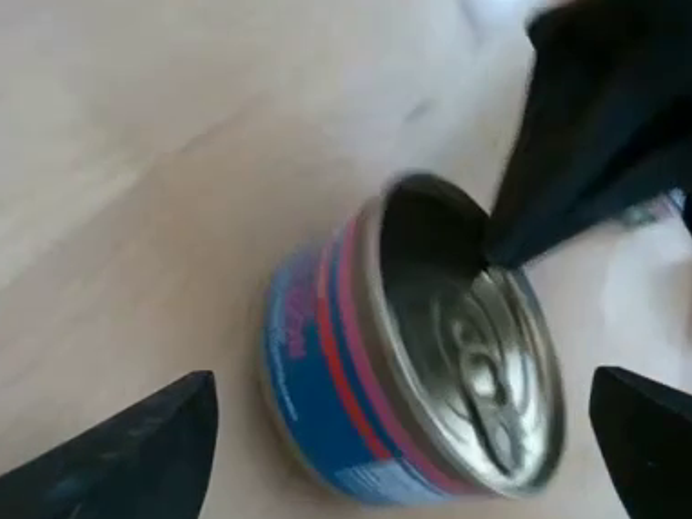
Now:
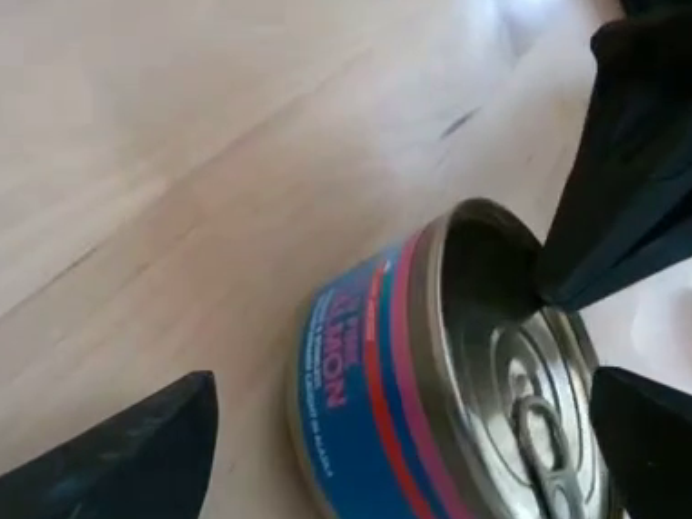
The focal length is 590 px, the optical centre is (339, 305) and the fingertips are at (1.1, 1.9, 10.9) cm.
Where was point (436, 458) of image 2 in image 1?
[384, 403]
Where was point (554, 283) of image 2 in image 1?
[495, 245]
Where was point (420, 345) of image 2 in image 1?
[363, 308]
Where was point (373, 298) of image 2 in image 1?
[323, 268]
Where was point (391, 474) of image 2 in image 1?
[348, 414]
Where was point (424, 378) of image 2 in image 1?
[368, 336]
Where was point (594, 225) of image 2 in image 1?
[527, 192]
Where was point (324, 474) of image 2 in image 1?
[290, 418]
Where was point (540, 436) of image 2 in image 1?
[481, 379]
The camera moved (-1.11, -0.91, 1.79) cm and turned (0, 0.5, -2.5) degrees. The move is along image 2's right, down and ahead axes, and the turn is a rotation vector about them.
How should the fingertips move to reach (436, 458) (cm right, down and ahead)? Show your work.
Same point in image 1: (384, 403)
Lens distortion: small
With the camera's turn undone = (384, 403) rotated by (0, -0.5, 2.5) degrees = (375, 405)
Shift in x = 375 - 436 = -61 px
Pixels from centre = 375 - 339 = 36 px
Depth = (focal length * move right - pixels from centre * move ahead) / shift = (590 * (-1.11) - 36 * 1.79) / (-61) = (-654.9 - 64.44) / (-61) = -719.34 / (-61) = 11.8 cm
Right of the camera = (x - centre x) * depth / focal length = (436 - 339) * 11.8 / 590 = 1.9 cm
Down from the camera = (y - centre y) * depth / focal length = (458 - 305) * 11.8 / 590 = 3.1 cm
Offset = (right, down, depth) - fingertips = (1.9, 3.1, 11.8) - (1.1, 1.9, 10.9) = (0.8, 1.2, 0.9) cm
Between the fingers? maybe
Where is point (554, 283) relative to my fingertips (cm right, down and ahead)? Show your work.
Same point in image 1: (495, 245)
Lens distortion: small
With the camera's turn undone = (495, 245) rotated by (0, -0.5, 2.5) degrees = (492, 252)
Shift in x = 492 - 554 = -62 px
Pixels from centre = 492 - 339 = 153 px
Depth = (focal length * move right - pixels from centre * move ahead) / shift = (590 * (-1.11) - 153 * 1.79) / (-62) = (-654.9 - 273.87) / (-62) = -928.77 / (-62) = 15.0 cm
Right of the camera = (x - centre x) * depth / focal length = (554 - 339) * 15.0 / 590 = 5.5 cm
Down from the camera = (y - centre y) * depth / focal length = (283 - 305) * 15.0 / 590 = -0.6 cm
Offset = (right, down, depth) - fingertips = (5.5, -0.6, 15.0) - (1.1, 1.9, 10.9) = (4.4, -2.5, 4.1) cm
Between the fingers? no
